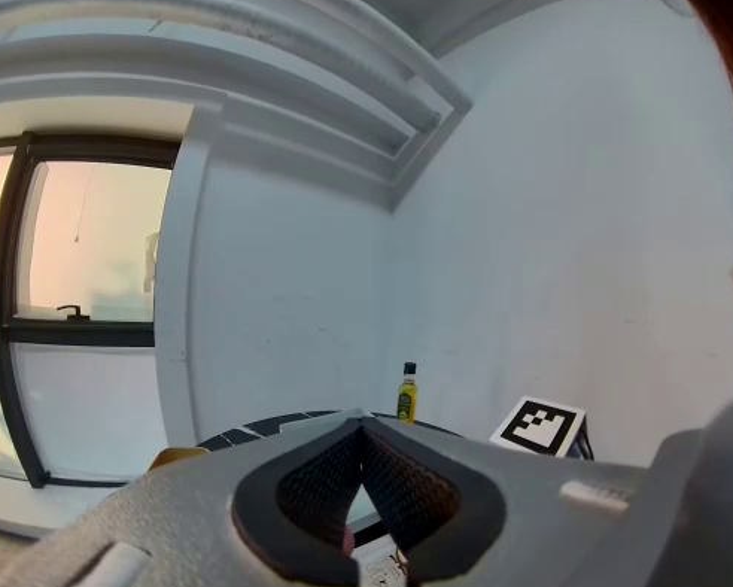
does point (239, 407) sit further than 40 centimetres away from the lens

yep

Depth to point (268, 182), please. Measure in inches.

33.7 inches

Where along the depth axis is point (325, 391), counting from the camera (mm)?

995 millimetres

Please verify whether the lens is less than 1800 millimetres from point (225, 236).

yep

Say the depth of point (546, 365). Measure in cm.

59.8 centimetres

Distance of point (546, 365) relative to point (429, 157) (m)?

1.086 metres

